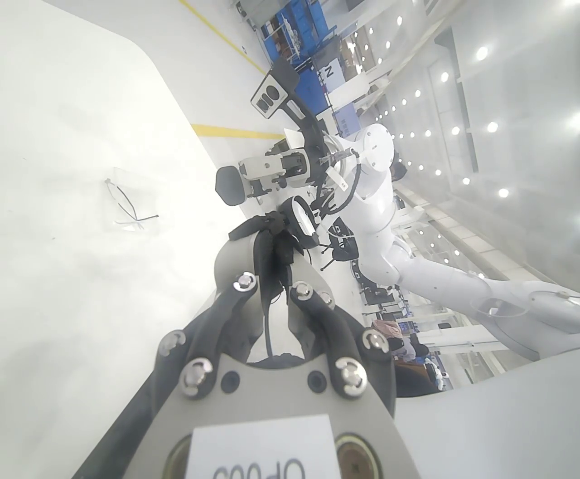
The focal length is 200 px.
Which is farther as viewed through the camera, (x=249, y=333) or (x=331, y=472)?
(x=249, y=333)

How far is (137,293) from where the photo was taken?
332mm

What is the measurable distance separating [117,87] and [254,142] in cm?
249.5

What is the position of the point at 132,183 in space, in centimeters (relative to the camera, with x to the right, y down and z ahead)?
(-27.8, -10.3, 38.5)

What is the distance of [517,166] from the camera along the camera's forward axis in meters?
3.822

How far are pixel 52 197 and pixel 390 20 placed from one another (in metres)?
7.613

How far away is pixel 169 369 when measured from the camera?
2.54 inches

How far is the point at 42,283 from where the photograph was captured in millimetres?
246

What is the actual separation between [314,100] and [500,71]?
3.638 meters

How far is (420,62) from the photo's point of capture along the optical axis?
5037 millimetres

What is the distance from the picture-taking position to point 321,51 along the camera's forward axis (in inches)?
191.50

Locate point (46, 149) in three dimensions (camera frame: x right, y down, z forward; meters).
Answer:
(-0.332, -0.127, 0.289)

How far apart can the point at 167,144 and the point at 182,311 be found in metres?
0.393

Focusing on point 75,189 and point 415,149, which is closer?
point 75,189

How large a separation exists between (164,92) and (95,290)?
525 mm

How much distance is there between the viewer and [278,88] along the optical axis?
0.240m

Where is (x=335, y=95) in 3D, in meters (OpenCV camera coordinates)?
(1.593, -3.983, 5.642)

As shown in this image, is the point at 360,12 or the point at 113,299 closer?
the point at 113,299

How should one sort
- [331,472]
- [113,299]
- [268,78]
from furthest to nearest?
1. [113,299]
2. [268,78]
3. [331,472]

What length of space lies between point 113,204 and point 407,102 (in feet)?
25.510

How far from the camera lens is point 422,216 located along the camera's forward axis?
5.960 meters

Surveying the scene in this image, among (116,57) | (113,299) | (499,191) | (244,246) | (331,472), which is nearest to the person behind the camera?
(331,472)

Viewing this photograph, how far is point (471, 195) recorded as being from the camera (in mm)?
4934
